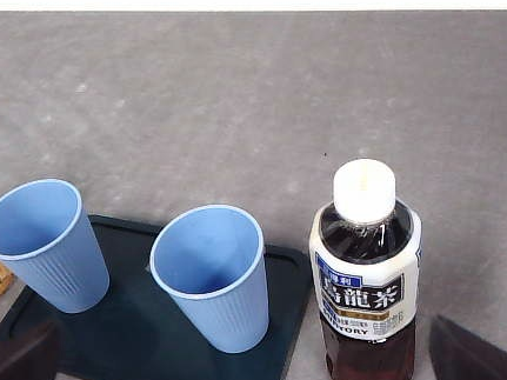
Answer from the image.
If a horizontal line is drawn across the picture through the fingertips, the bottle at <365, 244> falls above it.
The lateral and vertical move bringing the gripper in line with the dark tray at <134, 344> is 9.4 cm left and 19.9 cm down.
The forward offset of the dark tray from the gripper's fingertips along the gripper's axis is 27.5 cm.
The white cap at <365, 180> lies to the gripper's right.
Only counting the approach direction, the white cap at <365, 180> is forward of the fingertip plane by 14.7 cm.
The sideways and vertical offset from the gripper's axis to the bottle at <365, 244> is 6.2 cm right and 4.4 cm down.
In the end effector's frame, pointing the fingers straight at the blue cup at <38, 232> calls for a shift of 18.1 cm left and 11.7 cm down.
